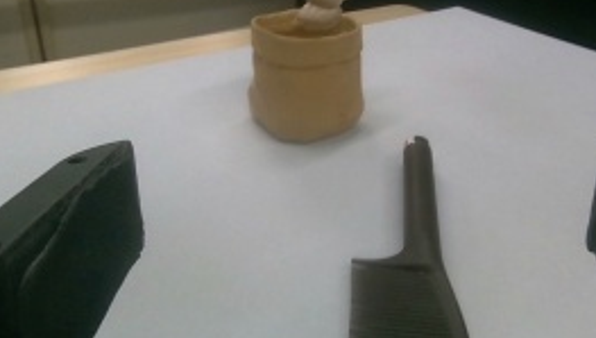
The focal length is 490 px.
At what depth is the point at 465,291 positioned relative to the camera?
0.243 m

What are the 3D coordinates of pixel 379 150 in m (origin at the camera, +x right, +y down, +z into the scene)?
(0.058, -0.013, 0.346)

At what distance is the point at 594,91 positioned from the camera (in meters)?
0.463

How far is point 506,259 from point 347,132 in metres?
0.147

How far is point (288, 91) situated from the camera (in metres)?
0.321

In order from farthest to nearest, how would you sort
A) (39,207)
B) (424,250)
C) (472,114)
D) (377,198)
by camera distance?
(472,114) → (377,198) → (424,250) → (39,207)

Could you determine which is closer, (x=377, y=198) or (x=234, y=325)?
(x=234, y=325)

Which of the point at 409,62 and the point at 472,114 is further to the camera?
the point at 409,62

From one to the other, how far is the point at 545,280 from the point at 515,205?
63 millimetres

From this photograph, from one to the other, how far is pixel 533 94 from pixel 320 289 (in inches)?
12.59

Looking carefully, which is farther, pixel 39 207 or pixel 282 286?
pixel 282 286

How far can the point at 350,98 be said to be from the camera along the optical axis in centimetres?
34.6

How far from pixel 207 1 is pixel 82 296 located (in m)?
1.741

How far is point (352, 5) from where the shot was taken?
5.082ft

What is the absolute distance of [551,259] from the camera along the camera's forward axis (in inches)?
10.44

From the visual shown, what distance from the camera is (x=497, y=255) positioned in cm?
26.6

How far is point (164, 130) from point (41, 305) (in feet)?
0.962

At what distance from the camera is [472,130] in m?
0.380

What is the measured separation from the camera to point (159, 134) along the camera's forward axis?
0.343 m

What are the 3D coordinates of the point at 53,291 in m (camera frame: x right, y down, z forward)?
(-0.033, 0.016, 0.069)

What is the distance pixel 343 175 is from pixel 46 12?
1.364 meters

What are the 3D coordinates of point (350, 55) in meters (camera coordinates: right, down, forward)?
(0.035, -0.076, 0.325)

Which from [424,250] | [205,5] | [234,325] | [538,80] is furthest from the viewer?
[205,5]
